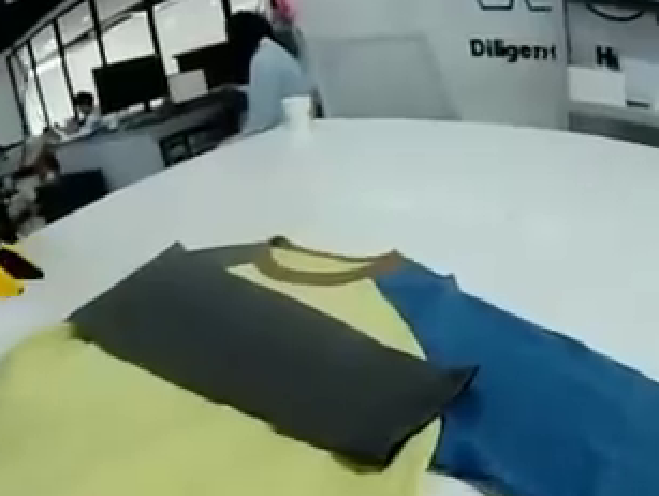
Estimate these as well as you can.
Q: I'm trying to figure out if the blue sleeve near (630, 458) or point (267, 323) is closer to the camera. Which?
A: blue sleeve near (630, 458)
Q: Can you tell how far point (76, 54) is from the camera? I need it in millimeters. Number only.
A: 4713
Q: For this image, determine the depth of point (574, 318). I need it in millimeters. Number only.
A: 296
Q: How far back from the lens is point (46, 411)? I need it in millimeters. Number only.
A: 253
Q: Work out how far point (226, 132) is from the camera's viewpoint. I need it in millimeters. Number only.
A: 2538
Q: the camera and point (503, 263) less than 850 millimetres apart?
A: yes
